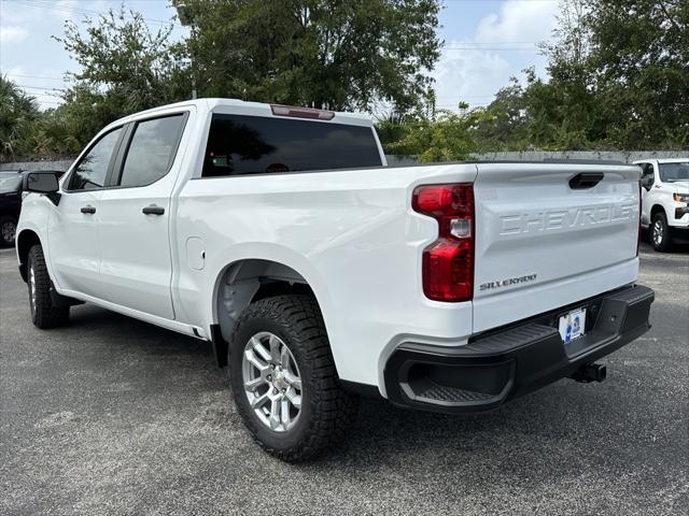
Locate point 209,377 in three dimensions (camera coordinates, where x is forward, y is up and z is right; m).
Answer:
(4.24, -0.85, -0.96)

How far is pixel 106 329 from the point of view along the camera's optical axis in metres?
5.62

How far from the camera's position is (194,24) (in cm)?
2181

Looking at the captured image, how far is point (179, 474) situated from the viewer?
288cm

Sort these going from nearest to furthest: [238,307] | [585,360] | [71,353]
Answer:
[585,360]
[238,307]
[71,353]

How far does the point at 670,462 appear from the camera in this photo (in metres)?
2.94

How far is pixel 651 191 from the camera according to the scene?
1112 cm

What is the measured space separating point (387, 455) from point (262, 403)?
69 cm

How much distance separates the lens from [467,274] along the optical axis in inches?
90.1

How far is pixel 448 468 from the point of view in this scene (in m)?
2.91

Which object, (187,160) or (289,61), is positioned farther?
(289,61)

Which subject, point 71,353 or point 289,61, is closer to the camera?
point 71,353

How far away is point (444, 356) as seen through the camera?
2264 mm

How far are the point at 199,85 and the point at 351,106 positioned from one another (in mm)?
5480

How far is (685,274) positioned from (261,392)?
743 cm

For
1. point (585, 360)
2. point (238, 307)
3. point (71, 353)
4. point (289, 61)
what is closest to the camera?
point (585, 360)

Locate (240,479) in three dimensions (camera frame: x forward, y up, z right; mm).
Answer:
(2818, -1045, -489)

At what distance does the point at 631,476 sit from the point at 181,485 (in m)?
2.10

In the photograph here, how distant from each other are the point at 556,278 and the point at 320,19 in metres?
18.2

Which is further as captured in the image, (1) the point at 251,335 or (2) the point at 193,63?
(2) the point at 193,63

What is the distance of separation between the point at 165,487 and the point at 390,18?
62.6 ft

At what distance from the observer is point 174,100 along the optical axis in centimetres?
2180

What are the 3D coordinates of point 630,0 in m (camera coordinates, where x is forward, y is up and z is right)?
(19.58, 8.42, 9.34)
